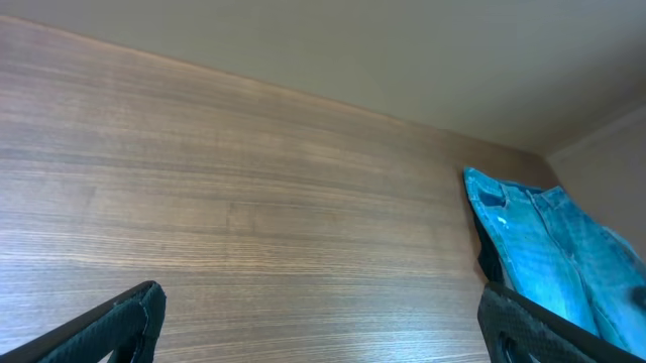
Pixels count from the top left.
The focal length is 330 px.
From this vantage point, how far off is point (x=64, y=167)?
Approx. 39.3 cm
How far is point (x=140, y=74) from me, looking through this camera?
Approx. 52.2 cm
please estimate depth for point (x=554, y=67)
Approx. 69.4 cm
Which one is more distant from the lens: point (x=577, y=281) or point (x=259, y=301)?
Point (x=577, y=281)
